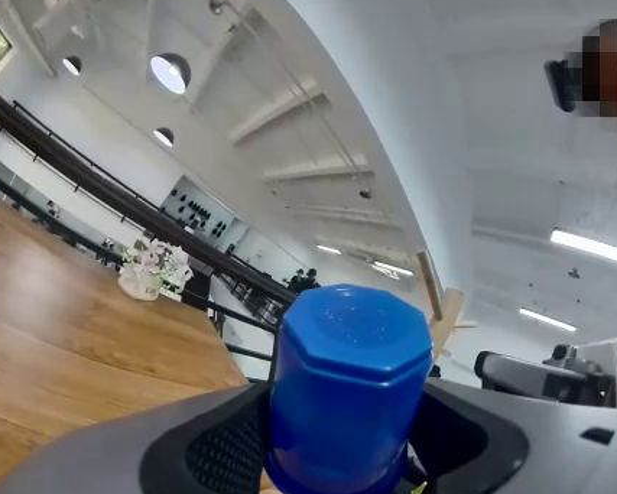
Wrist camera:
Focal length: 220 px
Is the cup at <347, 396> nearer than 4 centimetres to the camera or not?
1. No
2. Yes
1
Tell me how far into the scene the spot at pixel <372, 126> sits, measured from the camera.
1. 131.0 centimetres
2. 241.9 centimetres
1
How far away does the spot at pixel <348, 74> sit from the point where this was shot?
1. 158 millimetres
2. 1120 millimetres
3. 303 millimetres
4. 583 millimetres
2
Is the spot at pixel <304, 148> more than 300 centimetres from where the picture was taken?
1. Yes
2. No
1
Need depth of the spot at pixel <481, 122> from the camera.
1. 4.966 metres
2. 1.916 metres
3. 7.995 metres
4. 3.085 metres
2
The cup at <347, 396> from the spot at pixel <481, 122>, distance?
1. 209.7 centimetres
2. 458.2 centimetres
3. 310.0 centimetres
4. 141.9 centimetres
3
